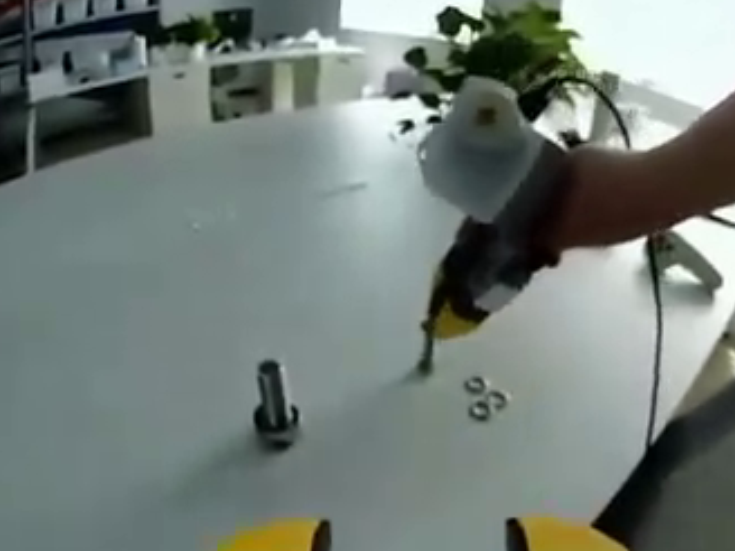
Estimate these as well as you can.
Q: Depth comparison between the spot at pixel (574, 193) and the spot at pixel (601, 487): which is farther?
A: the spot at pixel (601, 487)
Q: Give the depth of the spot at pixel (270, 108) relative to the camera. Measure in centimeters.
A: about 389.7 cm
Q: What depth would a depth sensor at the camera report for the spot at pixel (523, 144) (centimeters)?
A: about 23.8 cm
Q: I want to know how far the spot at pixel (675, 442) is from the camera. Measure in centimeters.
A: about 32.8 cm
